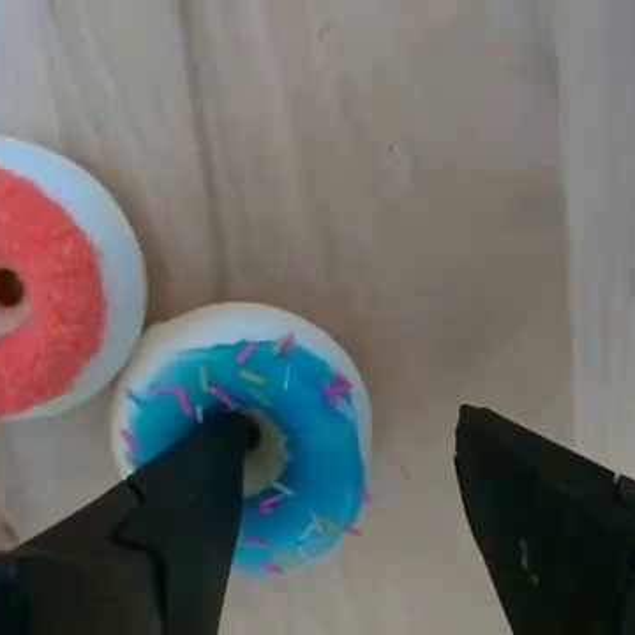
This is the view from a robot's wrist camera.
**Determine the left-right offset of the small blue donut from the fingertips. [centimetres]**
Left by 1.5 cm

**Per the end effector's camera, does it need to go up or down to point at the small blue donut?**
Up

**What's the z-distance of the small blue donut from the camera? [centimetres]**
9.3 cm

